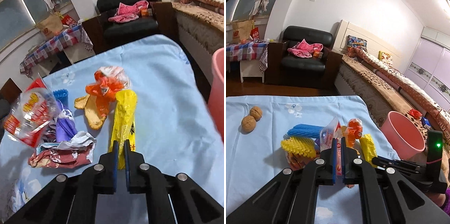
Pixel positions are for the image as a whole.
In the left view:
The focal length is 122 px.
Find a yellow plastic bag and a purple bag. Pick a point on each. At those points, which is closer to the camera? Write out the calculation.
Yellow plastic bag: pixel (124, 113), depth ≈ 13.2 cm
Purple bag: pixel (65, 125), depth ≈ 15.8 cm
Depths: 13.2 < 15.8
Closer to the camera: yellow plastic bag
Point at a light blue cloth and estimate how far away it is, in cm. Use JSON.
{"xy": [162, 82], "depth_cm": 18.6}
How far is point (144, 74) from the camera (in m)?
0.210
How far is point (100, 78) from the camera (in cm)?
15.5
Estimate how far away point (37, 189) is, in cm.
13.3
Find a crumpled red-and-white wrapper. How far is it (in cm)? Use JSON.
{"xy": [61, 155], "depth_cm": 12.6}
